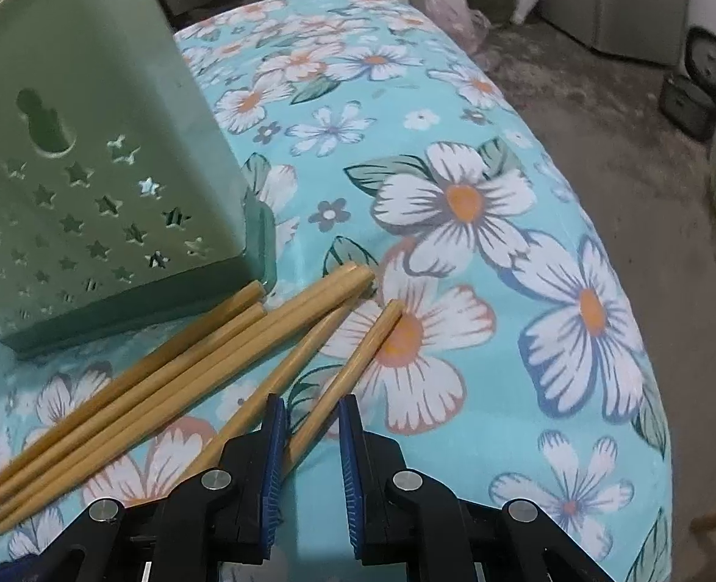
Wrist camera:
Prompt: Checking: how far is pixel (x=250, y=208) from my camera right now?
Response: 15.2 cm.

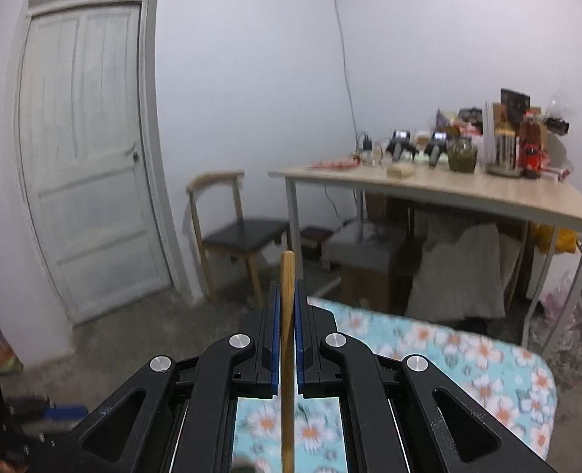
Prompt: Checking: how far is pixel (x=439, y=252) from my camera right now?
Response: 98.9 cm.

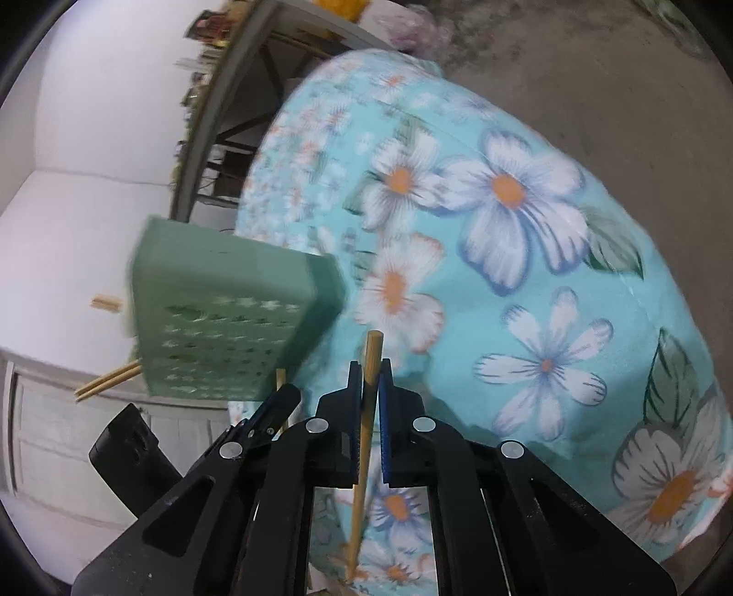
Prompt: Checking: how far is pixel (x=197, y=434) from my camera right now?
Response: 134.8 cm.

